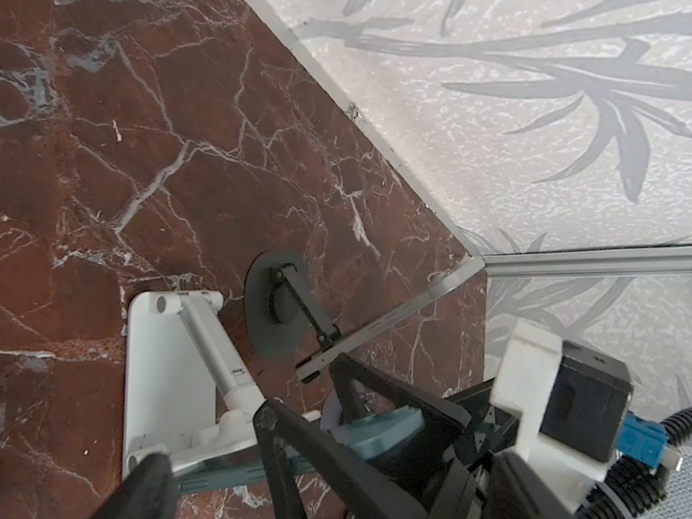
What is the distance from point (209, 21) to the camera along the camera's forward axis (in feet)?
1.127

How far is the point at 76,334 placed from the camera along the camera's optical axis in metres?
0.262

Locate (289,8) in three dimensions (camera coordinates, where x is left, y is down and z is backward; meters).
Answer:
(0.054, -0.223, -0.431)

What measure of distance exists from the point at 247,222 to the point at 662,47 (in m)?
0.398

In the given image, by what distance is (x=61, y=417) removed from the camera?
255mm

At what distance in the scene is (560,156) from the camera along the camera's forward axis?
0.601m

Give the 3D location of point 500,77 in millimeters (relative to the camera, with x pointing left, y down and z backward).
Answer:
(-160, -180, -488)

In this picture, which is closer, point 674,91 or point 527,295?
point 674,91

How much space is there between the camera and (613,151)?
0.577 m

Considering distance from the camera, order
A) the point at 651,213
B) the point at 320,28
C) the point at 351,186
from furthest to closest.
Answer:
1. the point at 651,213
2. the point at 351,186
3. the point at 320,28

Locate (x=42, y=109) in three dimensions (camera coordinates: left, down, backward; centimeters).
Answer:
(16.3, -7.6, -24.5)

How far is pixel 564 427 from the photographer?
185 millimetres

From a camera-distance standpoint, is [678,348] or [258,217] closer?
[258,217]

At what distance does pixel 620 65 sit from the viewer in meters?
0.453

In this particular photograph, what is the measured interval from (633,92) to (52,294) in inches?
21.03

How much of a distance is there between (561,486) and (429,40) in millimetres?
384

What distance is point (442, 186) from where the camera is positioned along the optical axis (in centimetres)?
71.1

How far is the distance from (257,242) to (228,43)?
149 millimetres

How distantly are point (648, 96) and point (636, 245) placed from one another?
37.3 cm

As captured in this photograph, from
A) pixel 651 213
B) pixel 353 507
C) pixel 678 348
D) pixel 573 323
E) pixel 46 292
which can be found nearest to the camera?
pixel 353 507

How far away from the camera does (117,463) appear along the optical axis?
28.2cm

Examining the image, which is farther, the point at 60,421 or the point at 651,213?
the point at 651,213

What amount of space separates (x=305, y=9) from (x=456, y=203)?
41.0 centimetres
